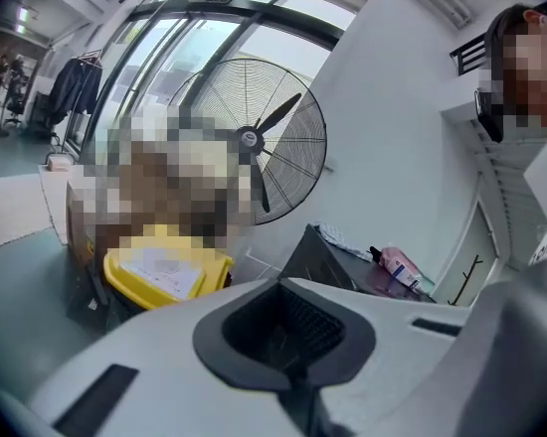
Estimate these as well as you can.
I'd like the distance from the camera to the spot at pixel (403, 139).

33.1 in.

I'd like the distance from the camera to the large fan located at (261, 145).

24.8 in.

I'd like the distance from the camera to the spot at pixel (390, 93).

29.5 in.

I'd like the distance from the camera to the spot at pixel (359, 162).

35.6 in.

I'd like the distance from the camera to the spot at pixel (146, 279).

13.3 in.

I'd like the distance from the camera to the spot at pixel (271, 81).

20.0 in.

